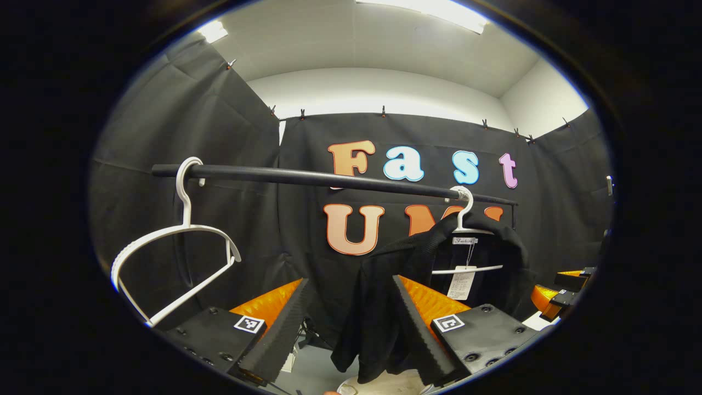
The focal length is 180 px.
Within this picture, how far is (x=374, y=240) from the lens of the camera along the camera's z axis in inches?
36.37

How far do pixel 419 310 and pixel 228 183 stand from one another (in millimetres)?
786

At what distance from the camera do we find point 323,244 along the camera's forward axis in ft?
3.242

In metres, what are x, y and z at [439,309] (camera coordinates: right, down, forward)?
(0.054, 0.076, 0.077)

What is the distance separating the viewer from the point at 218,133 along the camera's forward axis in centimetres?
54.5

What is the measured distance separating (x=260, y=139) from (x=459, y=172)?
1196 mm

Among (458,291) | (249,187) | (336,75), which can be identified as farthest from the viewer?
(336,75)

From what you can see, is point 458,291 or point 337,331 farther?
point 337,331

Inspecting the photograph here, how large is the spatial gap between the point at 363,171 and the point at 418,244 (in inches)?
30.01

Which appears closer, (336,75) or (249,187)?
(249,187)

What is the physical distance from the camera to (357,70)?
4.395ft

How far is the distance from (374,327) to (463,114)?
154.6cm

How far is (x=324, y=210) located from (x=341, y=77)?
4.993ft

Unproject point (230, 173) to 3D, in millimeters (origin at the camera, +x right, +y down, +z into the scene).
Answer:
(-142, -36, 173)

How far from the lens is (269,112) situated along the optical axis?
1017mm

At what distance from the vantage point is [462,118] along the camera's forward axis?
1.003m

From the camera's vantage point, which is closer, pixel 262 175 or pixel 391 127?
pixel 262 175

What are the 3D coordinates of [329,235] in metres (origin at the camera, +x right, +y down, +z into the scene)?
(-0.116, 0.226, 0.970)

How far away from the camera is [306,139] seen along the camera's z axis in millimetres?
1147

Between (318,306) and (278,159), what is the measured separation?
1.172 m

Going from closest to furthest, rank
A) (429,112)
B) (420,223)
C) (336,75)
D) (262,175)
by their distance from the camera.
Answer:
(262,175) < (420,223) < (429,112) < (336,75)

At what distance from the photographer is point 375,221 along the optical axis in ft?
3.056

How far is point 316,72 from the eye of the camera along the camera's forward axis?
4.686 feet
